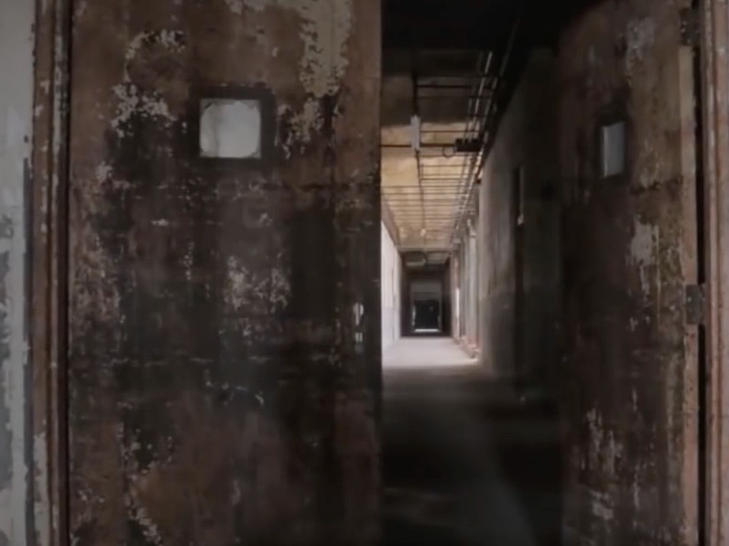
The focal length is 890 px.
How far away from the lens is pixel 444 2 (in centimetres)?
555

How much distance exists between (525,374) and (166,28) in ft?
20.7

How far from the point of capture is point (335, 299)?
10.1 ft

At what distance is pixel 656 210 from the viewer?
2961 millimetres

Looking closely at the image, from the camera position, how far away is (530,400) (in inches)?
331

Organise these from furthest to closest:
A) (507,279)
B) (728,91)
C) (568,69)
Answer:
(507,279) → (568,69) → (728,91)

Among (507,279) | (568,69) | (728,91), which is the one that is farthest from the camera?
(507,279)

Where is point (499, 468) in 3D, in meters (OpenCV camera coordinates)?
(0.89, 1.30, 5.85)

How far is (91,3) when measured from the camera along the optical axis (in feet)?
10.0

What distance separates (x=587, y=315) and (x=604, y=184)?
1.63 feet

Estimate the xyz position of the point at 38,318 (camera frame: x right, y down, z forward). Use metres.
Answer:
(-1.02, 0.14, 2.90)

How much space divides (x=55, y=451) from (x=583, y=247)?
1972 millimetres

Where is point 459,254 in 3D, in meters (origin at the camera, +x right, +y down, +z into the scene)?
(2.29, -0.44, 21.36)

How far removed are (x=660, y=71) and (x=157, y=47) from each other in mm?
1707

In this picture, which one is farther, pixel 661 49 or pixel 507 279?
pixel 507 279

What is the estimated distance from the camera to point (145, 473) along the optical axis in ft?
9.90

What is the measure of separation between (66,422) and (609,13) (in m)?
2.36

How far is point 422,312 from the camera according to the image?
39.8m

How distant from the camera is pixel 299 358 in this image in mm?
3062

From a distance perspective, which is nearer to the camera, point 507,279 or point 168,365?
point 168,365

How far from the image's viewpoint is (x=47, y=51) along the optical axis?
2.96 m

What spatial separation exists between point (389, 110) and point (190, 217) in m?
6.57
